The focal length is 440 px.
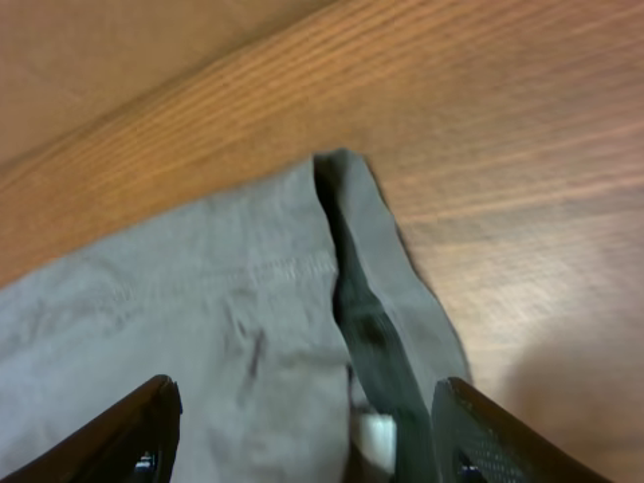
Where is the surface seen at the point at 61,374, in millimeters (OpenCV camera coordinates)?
(-190, 97, 308)

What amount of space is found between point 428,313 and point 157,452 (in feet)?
0.49

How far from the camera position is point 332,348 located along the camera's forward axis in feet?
0.73

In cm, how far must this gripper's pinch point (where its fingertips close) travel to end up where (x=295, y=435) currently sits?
14.0

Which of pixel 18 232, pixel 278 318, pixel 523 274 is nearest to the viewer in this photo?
pixel 523 274

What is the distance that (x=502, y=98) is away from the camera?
21.8 centimetres

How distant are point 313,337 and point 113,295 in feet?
0.54

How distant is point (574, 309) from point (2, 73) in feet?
1.24

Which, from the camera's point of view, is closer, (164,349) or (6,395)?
(164,349)

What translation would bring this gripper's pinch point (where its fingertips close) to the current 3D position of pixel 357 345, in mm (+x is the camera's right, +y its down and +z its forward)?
(21, 17, 122)

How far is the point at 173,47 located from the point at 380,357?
0.821 ft

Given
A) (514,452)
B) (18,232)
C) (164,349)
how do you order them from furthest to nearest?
(18,232) → (164,349) → (514,452)

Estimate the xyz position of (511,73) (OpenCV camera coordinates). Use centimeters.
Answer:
(9.4, -8.4, 21.9)

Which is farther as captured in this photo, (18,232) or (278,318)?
(18,232)

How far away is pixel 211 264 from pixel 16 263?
0.22 metres

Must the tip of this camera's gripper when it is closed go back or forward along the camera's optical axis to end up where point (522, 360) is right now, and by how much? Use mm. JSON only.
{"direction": "forward", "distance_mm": 91}

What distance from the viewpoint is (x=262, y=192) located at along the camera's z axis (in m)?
0.27

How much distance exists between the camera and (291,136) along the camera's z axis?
0.886 ft

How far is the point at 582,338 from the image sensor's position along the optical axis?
178 millimetres

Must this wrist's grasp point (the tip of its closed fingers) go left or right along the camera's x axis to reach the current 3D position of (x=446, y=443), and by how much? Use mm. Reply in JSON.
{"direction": "right", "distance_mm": 29}

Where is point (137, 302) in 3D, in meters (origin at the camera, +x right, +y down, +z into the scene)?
(-0.126, 0.042, 0.292)

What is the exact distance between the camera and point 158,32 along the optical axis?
28.5cm

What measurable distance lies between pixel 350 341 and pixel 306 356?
26 mm

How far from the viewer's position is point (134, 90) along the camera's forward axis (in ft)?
1.11

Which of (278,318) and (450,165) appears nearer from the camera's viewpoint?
(450,165)

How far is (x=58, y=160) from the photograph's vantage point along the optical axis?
38.1cm

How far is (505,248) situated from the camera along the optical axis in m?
0.20
